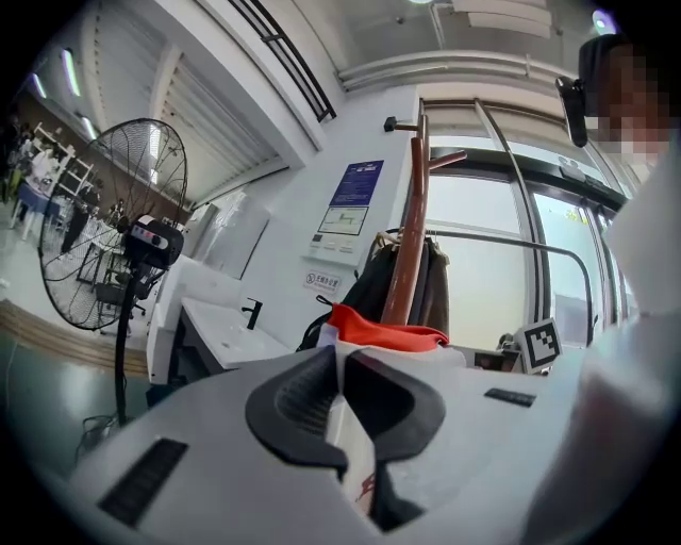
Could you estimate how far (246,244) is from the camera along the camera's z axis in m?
1.30

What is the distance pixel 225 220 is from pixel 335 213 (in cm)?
91.3

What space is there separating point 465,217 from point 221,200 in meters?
2.22

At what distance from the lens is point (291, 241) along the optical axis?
1151 mm

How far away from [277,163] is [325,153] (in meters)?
0.76

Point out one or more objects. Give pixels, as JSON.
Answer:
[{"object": "cloth", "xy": [346, 426]}, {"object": "red collar", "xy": [383, 328]}]

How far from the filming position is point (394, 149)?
1045 millimetres

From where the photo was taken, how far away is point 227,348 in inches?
20.59

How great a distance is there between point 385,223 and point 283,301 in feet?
2.54

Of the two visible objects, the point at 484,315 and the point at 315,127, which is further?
the point at 315,127

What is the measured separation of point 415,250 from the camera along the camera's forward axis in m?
0.21

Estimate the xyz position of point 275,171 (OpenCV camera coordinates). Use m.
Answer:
(-0.870, -1.296, 1.916)

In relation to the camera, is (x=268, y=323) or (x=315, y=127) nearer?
(x=268, y=323)

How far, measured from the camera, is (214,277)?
1015 millimetres

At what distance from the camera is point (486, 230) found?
88.6cm

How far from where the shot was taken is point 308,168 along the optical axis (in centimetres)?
149.9

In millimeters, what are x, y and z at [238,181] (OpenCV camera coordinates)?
(-1763, -1506, 2361)

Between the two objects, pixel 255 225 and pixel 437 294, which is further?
pixel 255 225
